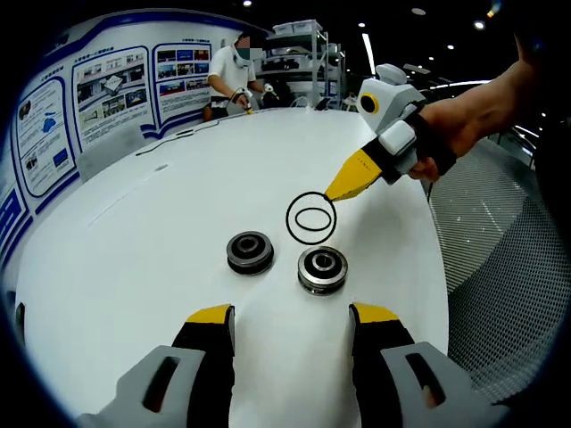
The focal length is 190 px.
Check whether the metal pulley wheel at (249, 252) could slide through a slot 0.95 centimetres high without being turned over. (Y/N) N
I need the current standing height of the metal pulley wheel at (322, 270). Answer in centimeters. I'd say 2.1 centimetres.
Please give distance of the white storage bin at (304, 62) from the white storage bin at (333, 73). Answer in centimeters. Straight line: 128.5 centimetres.
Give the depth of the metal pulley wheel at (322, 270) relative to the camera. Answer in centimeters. I'd estimate 14.1 centimetres.
